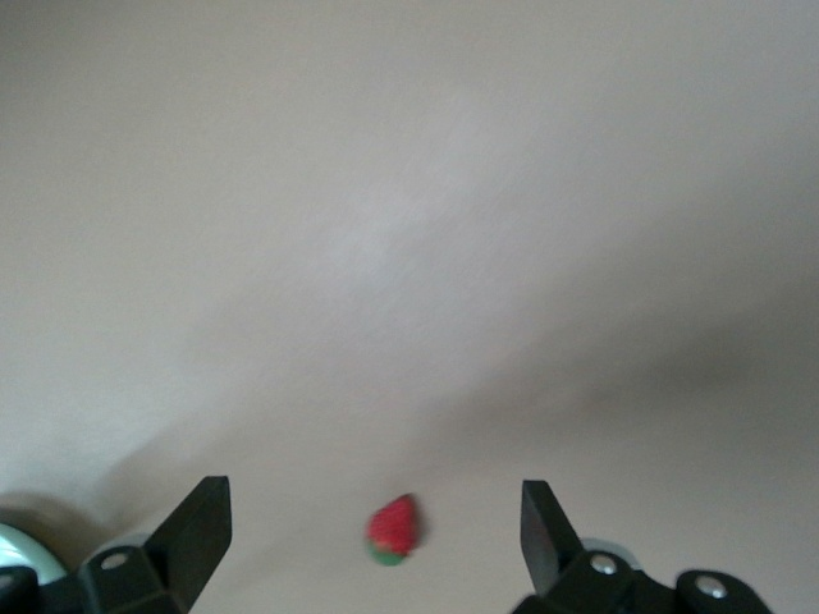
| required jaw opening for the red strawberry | 3.3 cm. |
